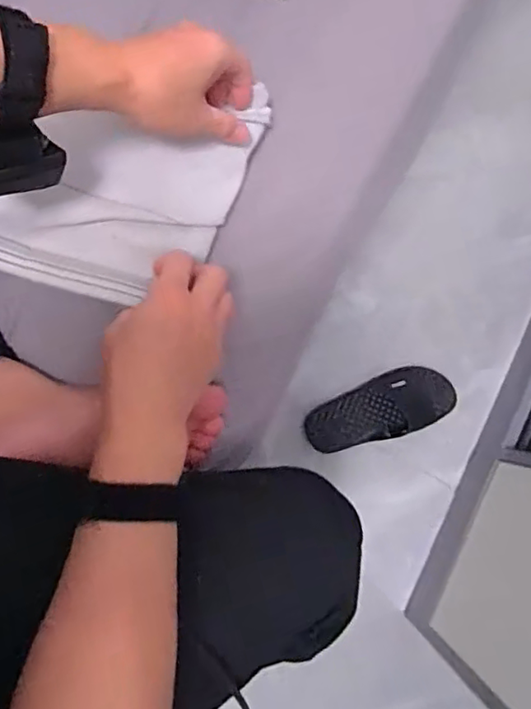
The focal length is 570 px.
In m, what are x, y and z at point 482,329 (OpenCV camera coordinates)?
(0.363, -0.061, 1.014)

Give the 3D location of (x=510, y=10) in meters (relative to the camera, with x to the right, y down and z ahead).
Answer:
(0.444, -0.647, 1.012)

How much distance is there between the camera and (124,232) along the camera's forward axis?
0.44 meters

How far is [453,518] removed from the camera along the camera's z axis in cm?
93.0

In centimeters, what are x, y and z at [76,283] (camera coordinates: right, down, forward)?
(-15.5, -6.4, 44.2)

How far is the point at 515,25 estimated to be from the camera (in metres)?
1.02

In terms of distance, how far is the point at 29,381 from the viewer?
464mm

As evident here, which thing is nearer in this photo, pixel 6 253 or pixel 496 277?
pixel 6 253

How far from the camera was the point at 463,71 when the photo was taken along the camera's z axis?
0.99 m

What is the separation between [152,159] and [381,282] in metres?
0.68

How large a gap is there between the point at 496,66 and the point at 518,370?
1.799 ft

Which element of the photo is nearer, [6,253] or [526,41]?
[6,253]

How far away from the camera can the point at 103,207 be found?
432mm

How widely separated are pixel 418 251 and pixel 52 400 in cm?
77.4

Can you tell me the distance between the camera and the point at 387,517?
99.6 cm

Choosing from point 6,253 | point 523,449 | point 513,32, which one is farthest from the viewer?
point 513,32

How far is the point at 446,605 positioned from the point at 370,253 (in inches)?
22.21

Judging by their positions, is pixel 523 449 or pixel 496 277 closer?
pixel 523 449

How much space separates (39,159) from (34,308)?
0.19 m

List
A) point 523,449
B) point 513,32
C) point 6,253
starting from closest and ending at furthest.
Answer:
point 6,253 < point 523,449 < point 513,32

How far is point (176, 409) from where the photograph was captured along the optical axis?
1.220ft

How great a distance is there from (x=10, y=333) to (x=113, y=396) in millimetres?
186

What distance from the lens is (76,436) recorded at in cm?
44.8
